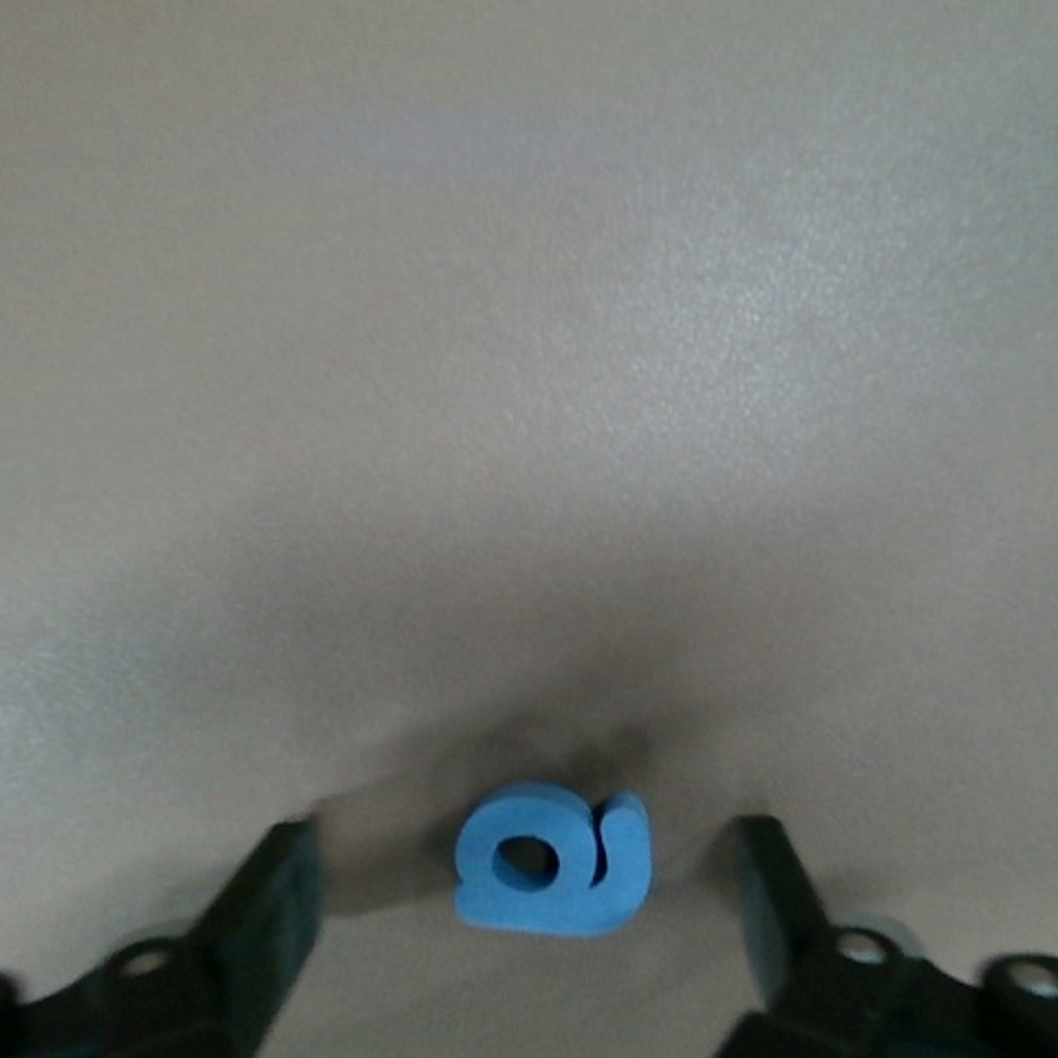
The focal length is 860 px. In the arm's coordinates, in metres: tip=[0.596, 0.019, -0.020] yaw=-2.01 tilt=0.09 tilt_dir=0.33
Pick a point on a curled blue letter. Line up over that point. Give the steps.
Curled blue letter: at (596, 891)
Going straight down, the gripper lands at: (528, 843)
Gap right in the image ≈ 0.014 m
Gap up in the image ≈ 0.001 m
Image right, in the arm's axes = (cos(yaw), sin(yaw)) = (cos(-2.01), sin(-2.01)) = (-0.425, -0.905)
Image up, in the arm's axes = (-sin(yaw), cos(yaw)) = (0.905, -0.425)
Move = gap right * image right + gap up * image up = 0.014 * (-0.425, -0.905) + 0.001 * (0.905, -0.425) = (-0.005, -0.013) m
Goal = tip + move = (0.596, 0.019) + (-0.005, -0.013) = (0.591, 0.006) m
Distance to move = sqrt((-0.005)^2 + (-0.013)^2) = 0.014 m
Already lined up (within 0.02 m)? 0.014 < 0.02, so yes
